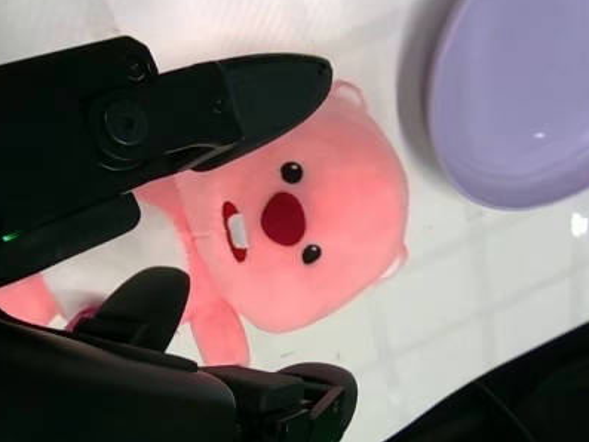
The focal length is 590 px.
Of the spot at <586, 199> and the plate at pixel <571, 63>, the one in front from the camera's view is the plate at pixel <571, 63>.
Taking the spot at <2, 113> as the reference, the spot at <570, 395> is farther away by 74.9 cm.
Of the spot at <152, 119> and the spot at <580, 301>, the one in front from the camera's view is the spot at <152, 119>.
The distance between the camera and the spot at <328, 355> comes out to 45.6 cm.
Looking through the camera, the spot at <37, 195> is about 7.4 cm away.
